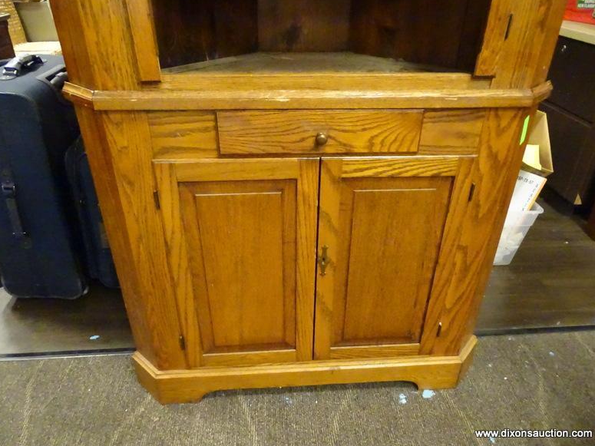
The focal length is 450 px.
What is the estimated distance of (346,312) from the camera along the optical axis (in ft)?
3.74

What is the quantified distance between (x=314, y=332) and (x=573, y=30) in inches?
69.9

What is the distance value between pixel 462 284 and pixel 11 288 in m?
1.40

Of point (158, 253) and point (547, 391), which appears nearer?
point (158, 253)

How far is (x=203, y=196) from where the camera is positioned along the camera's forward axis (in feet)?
3.09

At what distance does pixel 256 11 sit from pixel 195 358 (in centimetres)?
92

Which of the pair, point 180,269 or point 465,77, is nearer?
point 465,77

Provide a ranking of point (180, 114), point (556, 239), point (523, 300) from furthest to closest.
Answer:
point (556, 239), point (523, 300), point (180, 114)

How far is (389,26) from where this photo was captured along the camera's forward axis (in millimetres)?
1104

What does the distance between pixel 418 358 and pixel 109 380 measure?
877 mm

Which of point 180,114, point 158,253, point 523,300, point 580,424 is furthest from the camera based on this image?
point 523,300

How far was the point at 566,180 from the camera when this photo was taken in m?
2.06

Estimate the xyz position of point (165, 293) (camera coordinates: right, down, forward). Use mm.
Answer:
(-309, 165, 1052)

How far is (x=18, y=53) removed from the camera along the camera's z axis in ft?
7.58

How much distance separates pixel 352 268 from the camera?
3.51 feet

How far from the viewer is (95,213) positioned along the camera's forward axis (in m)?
1.40

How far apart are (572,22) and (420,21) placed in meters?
1.59

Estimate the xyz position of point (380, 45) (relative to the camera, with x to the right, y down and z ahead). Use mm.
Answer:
(211, -451, 1138)

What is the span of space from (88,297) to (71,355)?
0.27 metres

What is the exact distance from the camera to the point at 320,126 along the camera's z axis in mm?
875

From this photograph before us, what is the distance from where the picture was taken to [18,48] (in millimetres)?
2416

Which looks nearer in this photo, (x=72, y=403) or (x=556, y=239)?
(x=72, y=403)

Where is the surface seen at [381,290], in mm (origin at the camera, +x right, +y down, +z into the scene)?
(210, 168, 1110)
